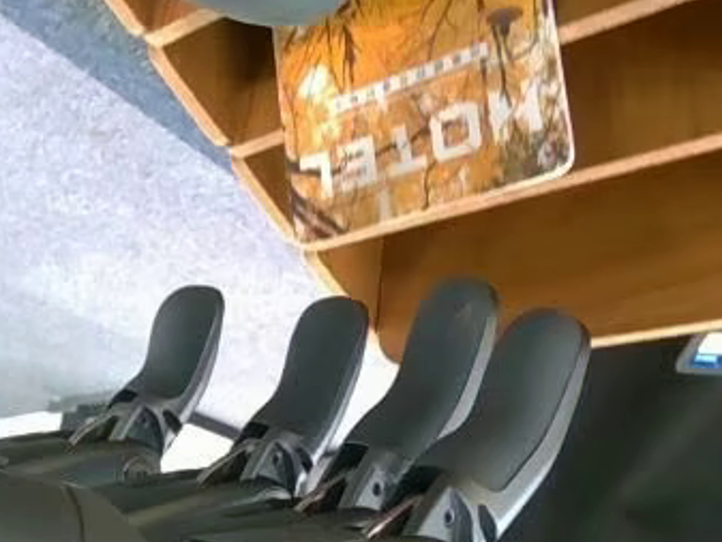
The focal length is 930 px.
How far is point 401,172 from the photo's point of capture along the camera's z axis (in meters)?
0.145

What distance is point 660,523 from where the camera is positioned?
0.639m

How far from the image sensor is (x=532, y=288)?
7.05 inches

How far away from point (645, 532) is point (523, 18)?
57.8 cm

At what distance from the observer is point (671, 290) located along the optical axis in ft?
0.524

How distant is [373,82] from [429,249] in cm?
5.9

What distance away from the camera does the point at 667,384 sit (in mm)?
663

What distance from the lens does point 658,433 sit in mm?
654

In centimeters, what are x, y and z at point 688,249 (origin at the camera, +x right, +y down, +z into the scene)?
(5.8, -0.4, 16.2)

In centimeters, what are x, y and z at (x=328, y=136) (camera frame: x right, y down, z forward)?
(-0.5, -2.2, 15.2)

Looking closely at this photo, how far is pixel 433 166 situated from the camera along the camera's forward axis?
142 mm

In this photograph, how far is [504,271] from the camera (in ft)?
0.608

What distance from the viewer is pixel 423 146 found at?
143mm

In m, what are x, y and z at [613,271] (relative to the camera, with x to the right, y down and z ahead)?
(0.047, 0.000, 0.169)
